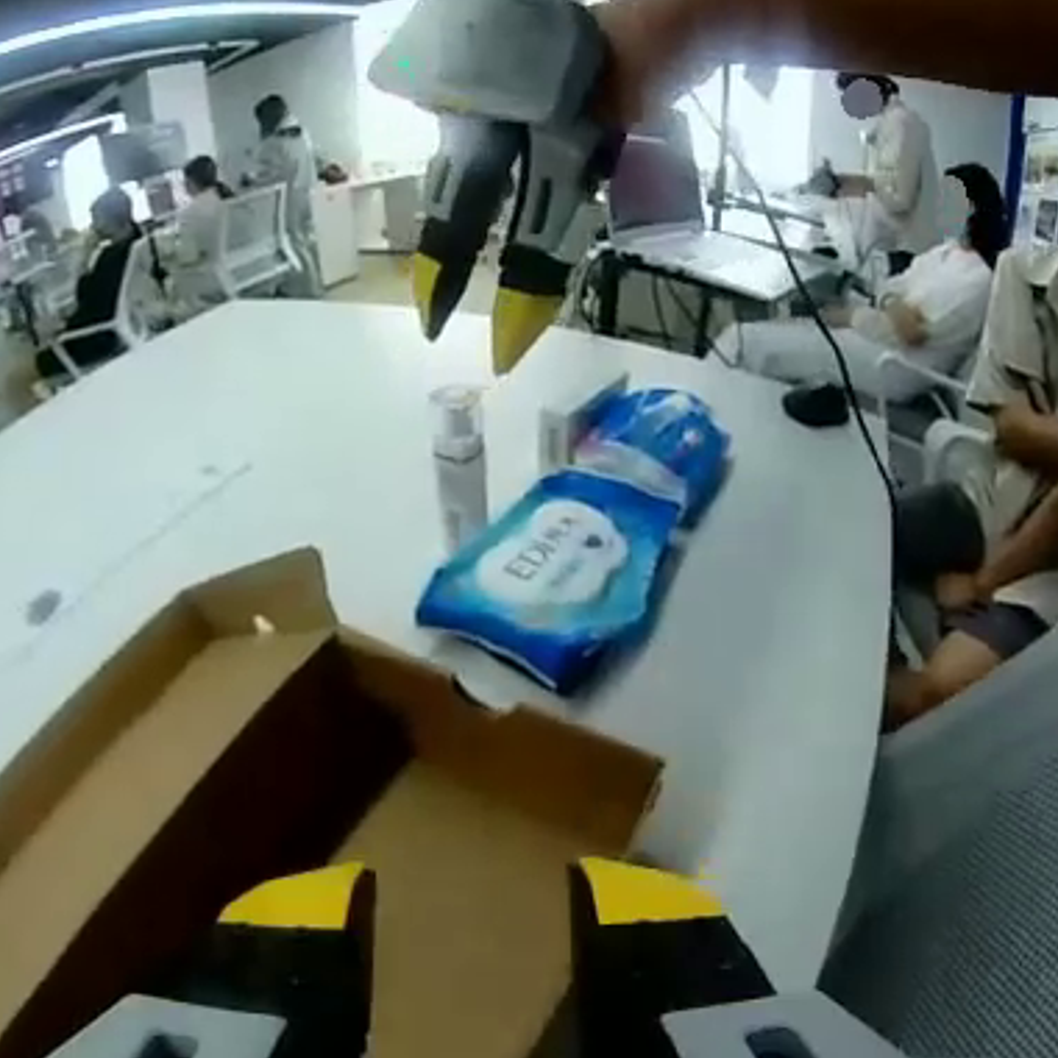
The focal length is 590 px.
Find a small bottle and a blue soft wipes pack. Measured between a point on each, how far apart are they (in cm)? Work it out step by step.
Small bottle: at (458, 402), depth ≈ 34.8 cm
Blue soft wipes pack: at (549, 586), depth ≈ 34.8 cm
Difference in the image plane ≈ 12.6 cm
Depth difference = 34.8 - 34.8 = 0.0 cm
Total distance = √(difference in the image plane² + depth difference²) = √(12.6² + 0.0²) = 12.6 cm
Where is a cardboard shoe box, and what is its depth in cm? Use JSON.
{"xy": [251, 744], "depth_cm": 23.0}
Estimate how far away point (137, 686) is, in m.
0.32
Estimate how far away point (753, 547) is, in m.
0.42
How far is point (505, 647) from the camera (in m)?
0.32
